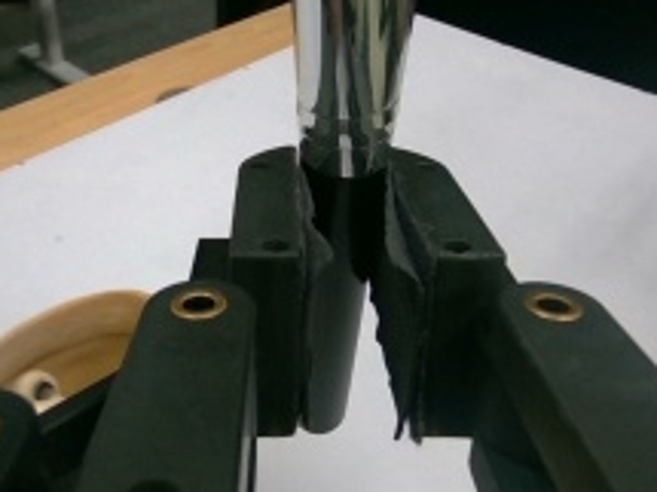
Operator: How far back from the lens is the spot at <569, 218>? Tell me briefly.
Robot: Close to 408 mm.
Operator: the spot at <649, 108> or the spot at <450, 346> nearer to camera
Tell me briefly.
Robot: Should be the spot at <450, 346>.
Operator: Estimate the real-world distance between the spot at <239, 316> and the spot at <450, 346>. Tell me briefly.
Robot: Roughly 27 mm in a straight line.
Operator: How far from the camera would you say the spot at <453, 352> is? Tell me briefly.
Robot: About 83 mm from the camera.
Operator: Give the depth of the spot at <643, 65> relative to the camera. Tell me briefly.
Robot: Looks like 859 mm.
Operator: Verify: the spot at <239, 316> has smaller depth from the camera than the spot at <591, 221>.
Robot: yes
